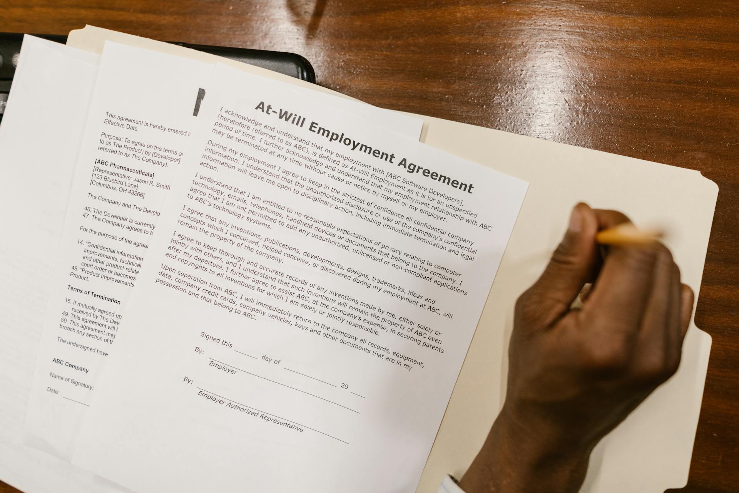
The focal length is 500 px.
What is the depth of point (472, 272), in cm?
32.0
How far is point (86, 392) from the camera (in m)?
0.33
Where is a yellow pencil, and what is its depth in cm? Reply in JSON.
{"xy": [628, 235], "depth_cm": 27.6}
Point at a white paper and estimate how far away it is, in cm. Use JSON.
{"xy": [117, 224], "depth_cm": 33.3}
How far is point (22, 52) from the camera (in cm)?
34.2
